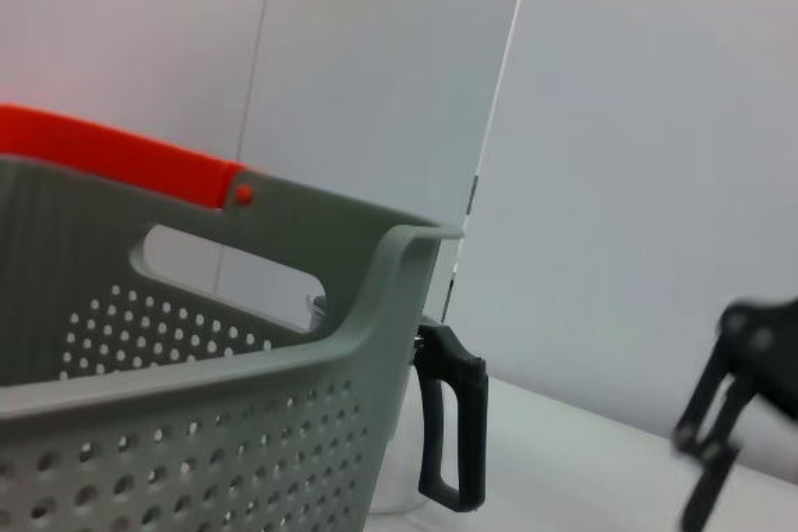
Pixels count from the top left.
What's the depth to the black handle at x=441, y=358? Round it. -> ~49 cm
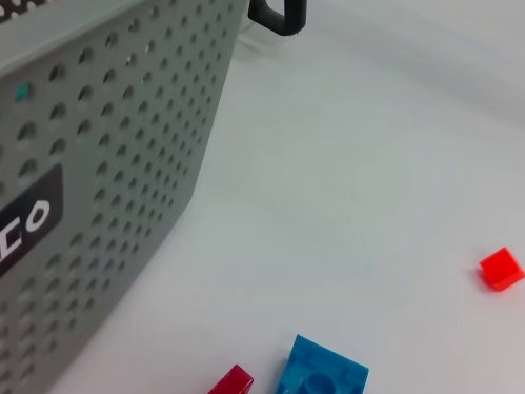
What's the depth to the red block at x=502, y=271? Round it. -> ~32 cm
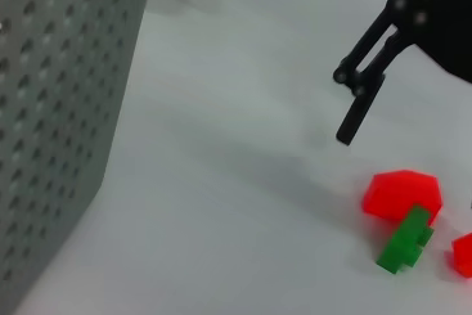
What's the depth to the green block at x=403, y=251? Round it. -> ~32 cm
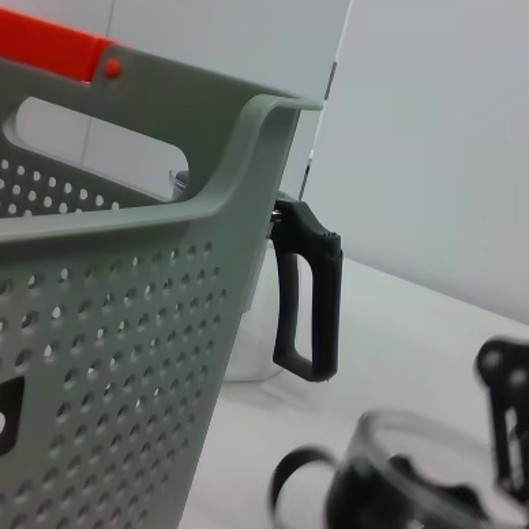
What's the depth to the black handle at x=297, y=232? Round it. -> ~49 cm
